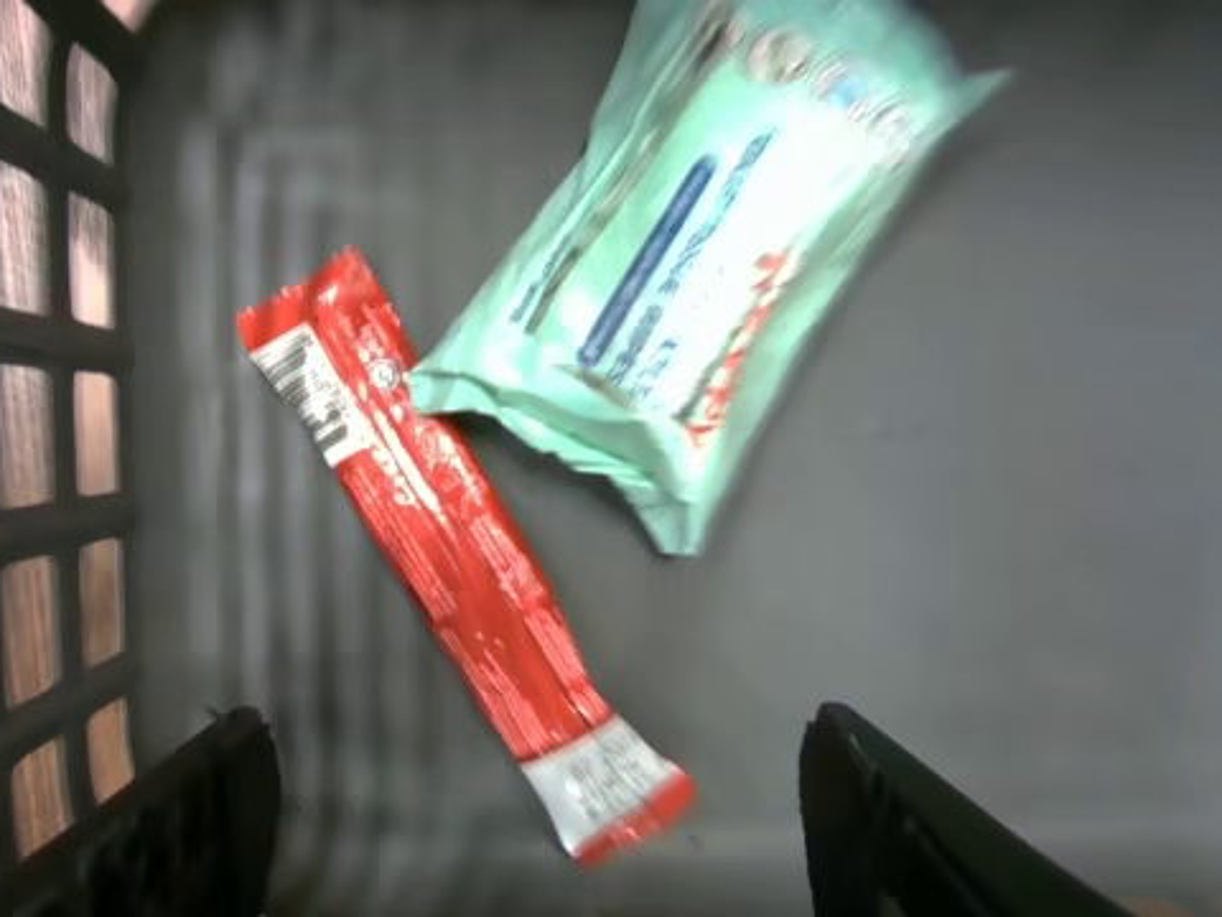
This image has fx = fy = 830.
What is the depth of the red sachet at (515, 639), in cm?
21.0
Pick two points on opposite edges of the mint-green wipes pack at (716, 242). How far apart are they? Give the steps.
Real span: about 7.3 cm
Edge pixels: (583, 157), (826, 312)
Span in the image = sqrt((826 - 583)^2 + (312 - 157)^2) = 288 px
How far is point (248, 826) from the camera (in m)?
0.09
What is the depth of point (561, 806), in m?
0.21
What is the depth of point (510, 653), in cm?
20.6
